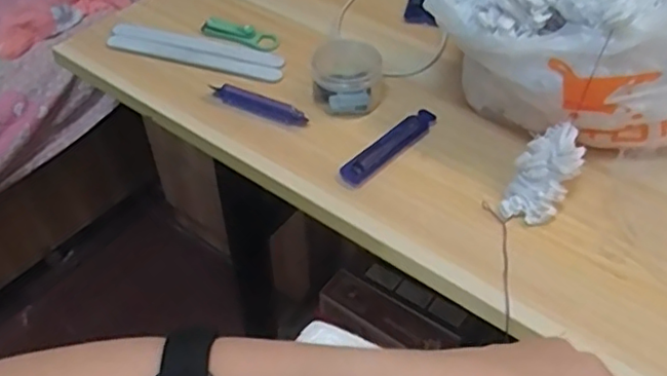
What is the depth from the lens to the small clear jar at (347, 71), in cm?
54.0
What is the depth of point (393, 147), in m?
0.503
